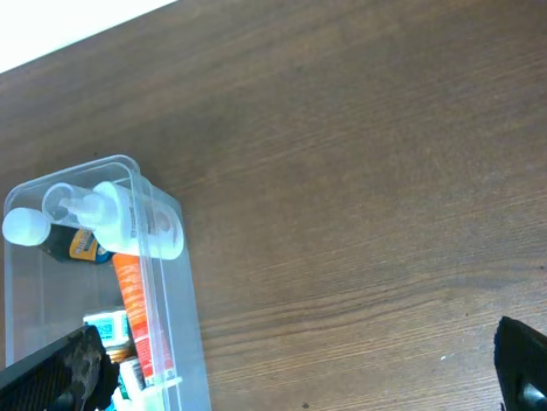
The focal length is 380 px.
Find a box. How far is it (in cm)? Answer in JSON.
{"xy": [57, 291], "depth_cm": 36.6}
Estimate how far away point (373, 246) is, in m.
0.355
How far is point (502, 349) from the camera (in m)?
0.088
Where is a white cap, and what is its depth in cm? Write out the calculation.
Pixel: (26, 227)
Edges: (2, 227), (50, 227)
Size in the image = 50 − 2 = 48 px
True size ≈ 3.7 cm
Depth = focal length × true size ÷ size in the image = 380 × 3.7 ÷ 48 = 29.3 cm
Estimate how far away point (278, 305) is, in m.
0.363
